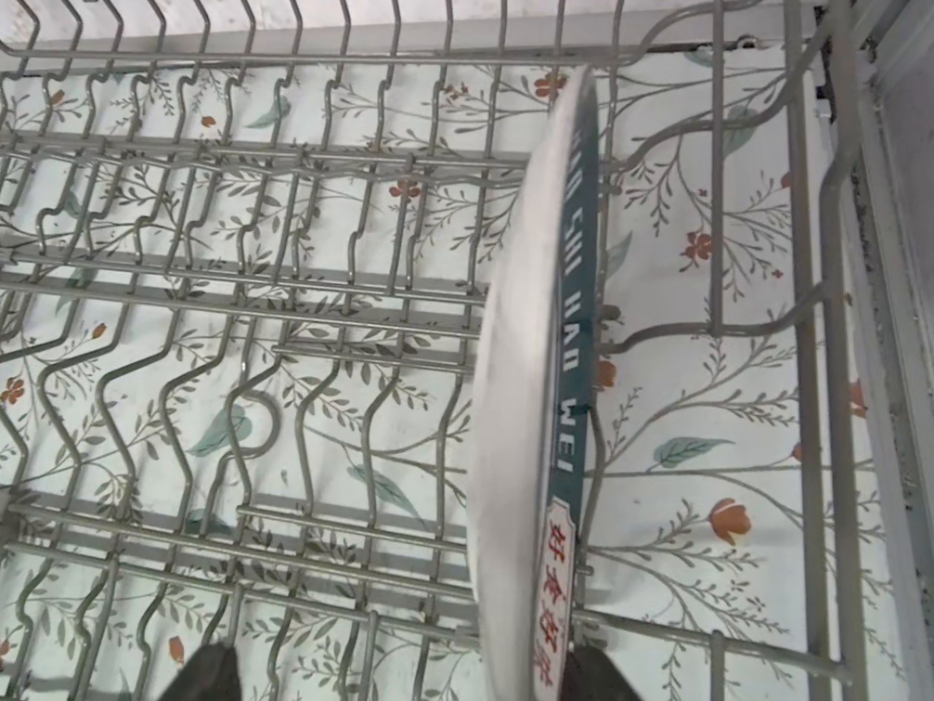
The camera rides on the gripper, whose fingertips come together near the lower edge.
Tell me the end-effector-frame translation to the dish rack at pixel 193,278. Left by 9.9 cm, down by 3.2 cm and forward by 22.7 cm
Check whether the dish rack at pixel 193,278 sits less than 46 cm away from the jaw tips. Yep
